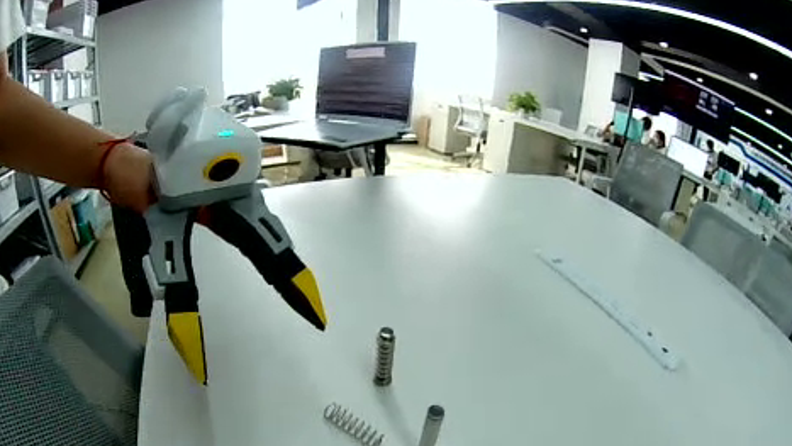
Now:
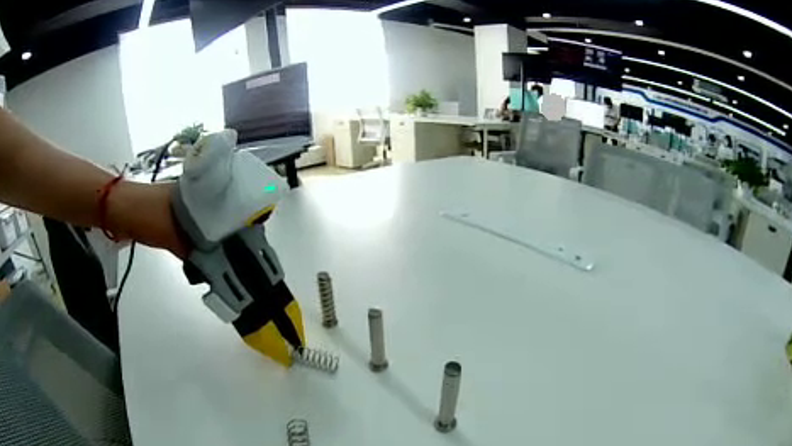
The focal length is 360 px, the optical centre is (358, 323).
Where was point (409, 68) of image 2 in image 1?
[518, 66]
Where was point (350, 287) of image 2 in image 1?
[415, 331]
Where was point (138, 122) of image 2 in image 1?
[231, 69]
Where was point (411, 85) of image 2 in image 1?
[517, 84]
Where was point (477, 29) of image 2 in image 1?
[592, 42]
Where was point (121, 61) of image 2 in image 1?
[223, 5]
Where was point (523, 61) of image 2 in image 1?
[634, 87]
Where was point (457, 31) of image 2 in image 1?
[571, 39]
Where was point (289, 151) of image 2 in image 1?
[381, 135]
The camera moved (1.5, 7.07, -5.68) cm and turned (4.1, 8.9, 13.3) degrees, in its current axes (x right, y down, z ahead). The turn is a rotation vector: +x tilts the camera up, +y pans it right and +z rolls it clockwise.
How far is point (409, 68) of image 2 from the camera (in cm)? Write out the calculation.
Match in image 1: (518, 66)
Lens distortion: too large to triangulate
Depth ≈ 440.6 cm
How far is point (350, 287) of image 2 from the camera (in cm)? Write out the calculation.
Match in image 1: (415, 331)
Lens distortion: small
With the camera's turn undone = (415, 331) rotated by (-4.1, -8.9, -13.3) degrees = (362, 350)
Disparity in y = 350 − 287 = 63 px
Pixels from centre = 350 − 323 = 27 px
Depth = (focal length × move down − pixels from centre × move ahead) ÷ disparity = (360 × 7.07 − 27 × (-5.68)) ÷ 63 = (2545.2 − (-153.36)) ÷ 63 = 2698.56 ÷ 63 = 42.8 cm
